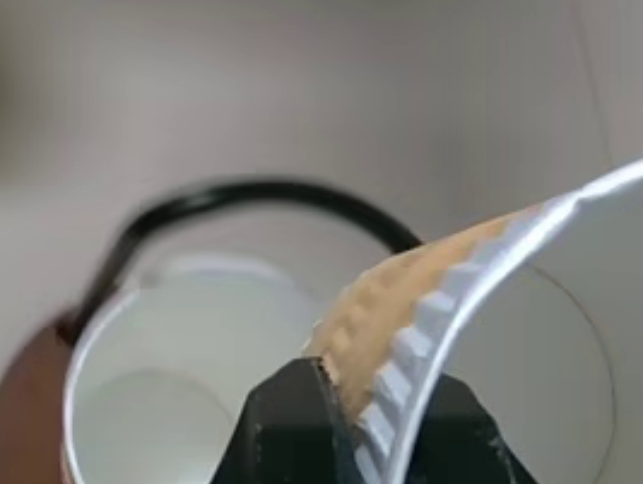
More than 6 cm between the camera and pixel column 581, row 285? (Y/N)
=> Y
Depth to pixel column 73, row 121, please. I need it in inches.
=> around 12.2 in
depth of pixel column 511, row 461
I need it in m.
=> around 0.072 m
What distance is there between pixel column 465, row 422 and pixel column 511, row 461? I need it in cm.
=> around 0.5 cm
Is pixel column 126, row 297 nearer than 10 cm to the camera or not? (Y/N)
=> N
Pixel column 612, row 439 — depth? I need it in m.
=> around 0.148 m
